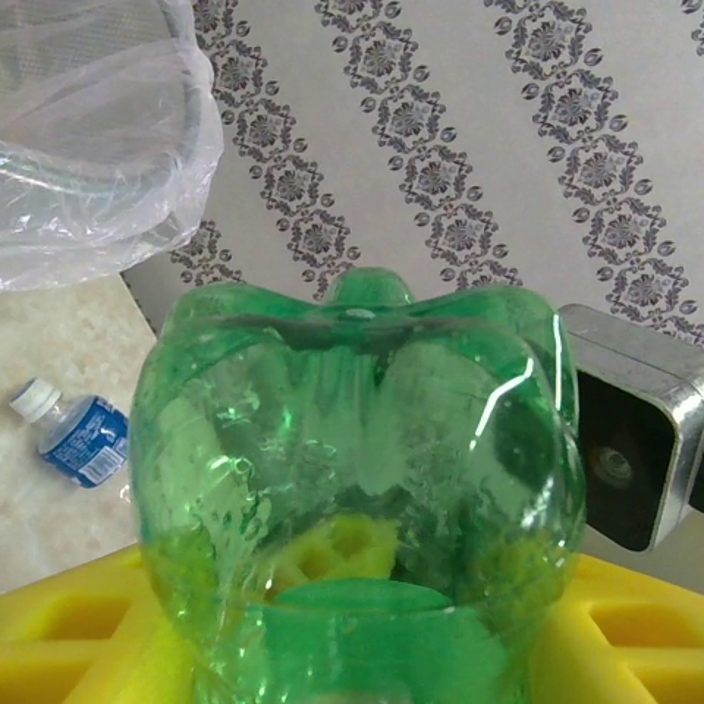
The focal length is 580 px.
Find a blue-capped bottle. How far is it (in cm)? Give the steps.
Location: (81, 431)
Endpoints: (45, 461), (95, 395)
Apparent size = √((95 − 45)² + (461 − 395)²) = 83 px
Physical size ≈ 6.0 cm
Depth = focal length × physical size ÷ apparent size = 580 × 6.0 ÷ 83 = 41.9 cm
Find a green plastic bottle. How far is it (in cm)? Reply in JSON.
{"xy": [358, 483], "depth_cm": 7.0}
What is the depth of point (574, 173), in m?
0.519
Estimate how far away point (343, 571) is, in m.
0.072
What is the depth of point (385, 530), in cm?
7.1
